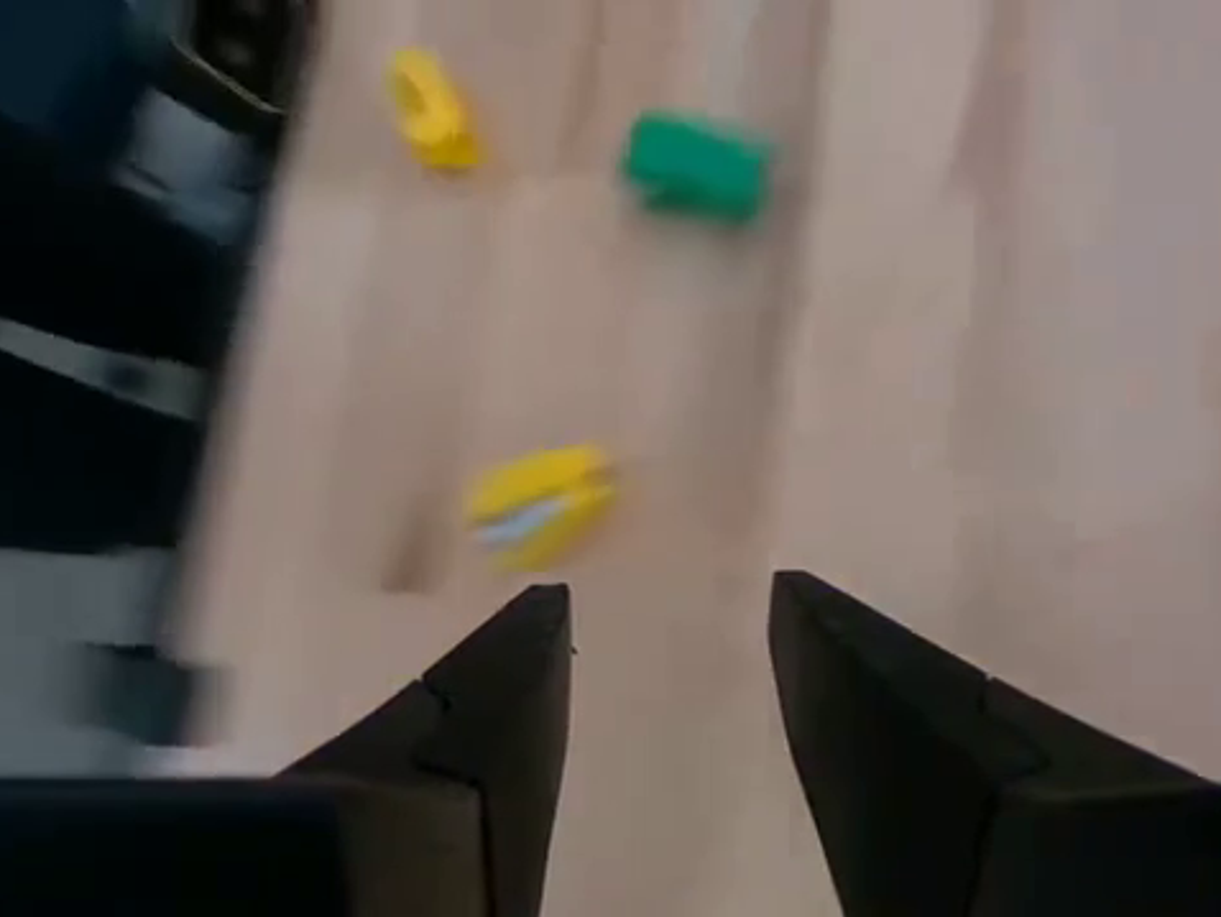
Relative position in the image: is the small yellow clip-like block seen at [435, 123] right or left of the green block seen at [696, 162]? Left
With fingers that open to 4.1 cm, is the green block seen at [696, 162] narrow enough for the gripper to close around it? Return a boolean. True
